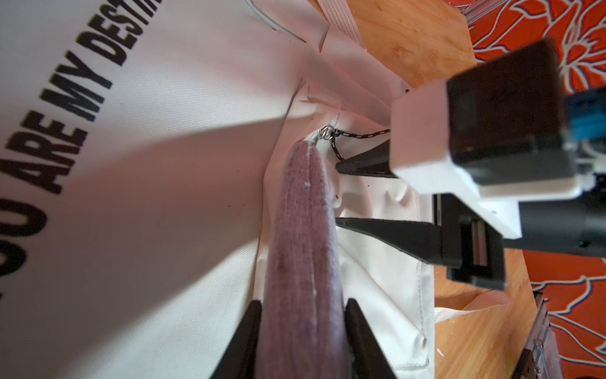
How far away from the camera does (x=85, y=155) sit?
0.116m

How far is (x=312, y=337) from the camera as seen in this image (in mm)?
69

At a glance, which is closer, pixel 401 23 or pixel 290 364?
pixel 290 364

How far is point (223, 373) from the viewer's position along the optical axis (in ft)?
0.204

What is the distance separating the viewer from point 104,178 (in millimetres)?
118

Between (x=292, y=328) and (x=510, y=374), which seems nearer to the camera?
(x=292, y=328)

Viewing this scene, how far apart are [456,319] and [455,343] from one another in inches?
1.14

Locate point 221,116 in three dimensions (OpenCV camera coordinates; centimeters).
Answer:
(-5.4, -4.5, 15.0)

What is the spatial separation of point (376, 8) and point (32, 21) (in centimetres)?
38.3

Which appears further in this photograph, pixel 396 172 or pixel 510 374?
pixel 510 374

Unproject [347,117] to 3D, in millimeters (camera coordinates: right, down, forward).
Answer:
(39, -60, 199)

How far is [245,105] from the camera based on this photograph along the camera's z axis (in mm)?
161

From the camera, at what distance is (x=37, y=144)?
10.7 cm

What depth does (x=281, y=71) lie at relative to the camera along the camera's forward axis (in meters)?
0.186

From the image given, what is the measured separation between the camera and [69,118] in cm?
11.4

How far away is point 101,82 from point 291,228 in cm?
13.1

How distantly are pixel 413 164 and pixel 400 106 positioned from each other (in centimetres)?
2.2

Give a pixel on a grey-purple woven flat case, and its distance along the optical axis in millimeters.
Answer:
[301,215], 96 millimeters
